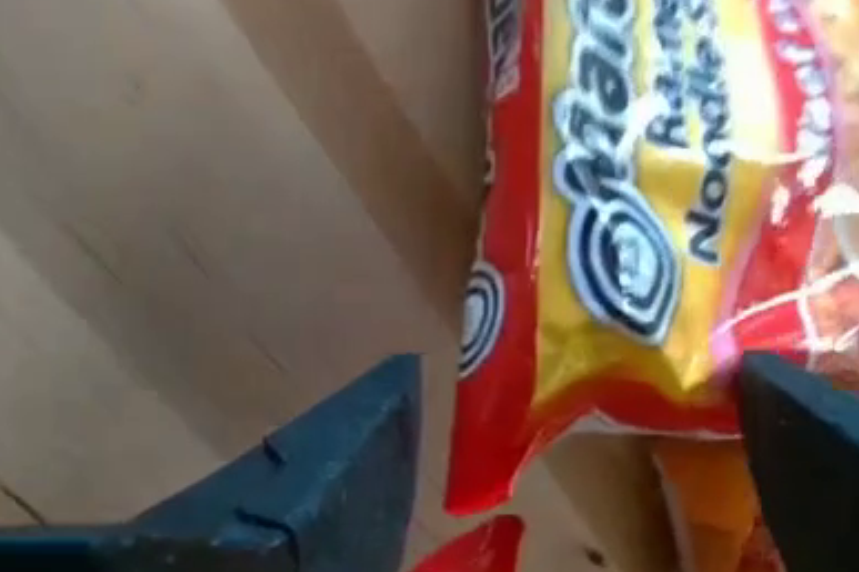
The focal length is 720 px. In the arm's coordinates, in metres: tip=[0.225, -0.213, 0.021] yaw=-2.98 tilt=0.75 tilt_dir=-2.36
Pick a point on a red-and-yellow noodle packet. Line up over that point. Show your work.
Red-and-yellow noodle packet: pixel (693, 211)
Where the gripper would land: (597, 381)
Offset right in the picture ≈ 0.012 m
Offset up in the picture ≈ 0.026 m
Picture right, in the arm's axes = (cos(yaw), sin(yaw)) = (cos(-2.98), sin(-2.98)) = (-0.987, -0.161)
Picture up, in the arm's axes = (-sin(yaw), cos(yaw)) = (0.161, -0.987)
Move = offset right × picture right + offset up × picture up = 0.012 × (-0.987, -0.161) + 0.026 × (0.161, -0.987) = (-0.008, -0.028) m
Target = tip + move = (0.225, -0.213) + (-0.008, -0.028) = (0.217, -0.241) m
Distance to move = √((-0.008)² + (-0.028)²) = 0.029 m
Lined up before the move (within 0.02 m)? 0.029 ≥ 0.02, so no
